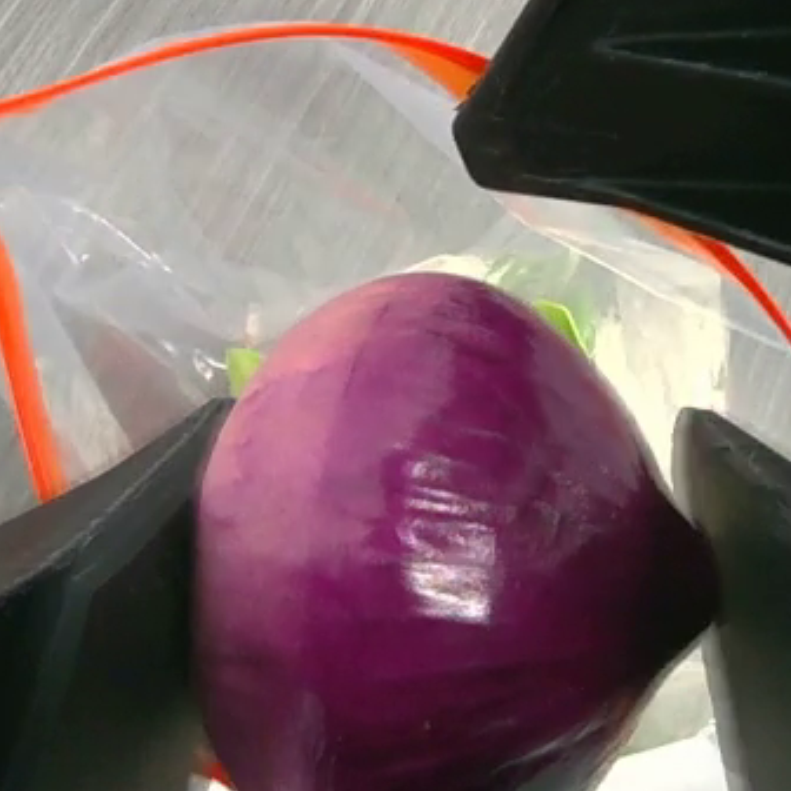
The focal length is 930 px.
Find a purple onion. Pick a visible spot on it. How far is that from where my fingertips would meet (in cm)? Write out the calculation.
Where the fingertips would meet: at (466, 429), depth ≈ 14.9 cm
Purple onion: at (427, 559), depth ≈ 9.9 cm
Forward = object depth - fingertip depth = 9.9 - 14.9 = -5.0 cm
Right of the fingertips ≈ -0.3 cm
Down from the fingertips ≈ 0.8 cm
Straight-line distance = √(forward² + right² + down²) = √((-5.0)² + (-0.3)² + 0.8²) = 5.1 cm
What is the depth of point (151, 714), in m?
0.105
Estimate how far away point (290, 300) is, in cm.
37.0
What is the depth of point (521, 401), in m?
0.113
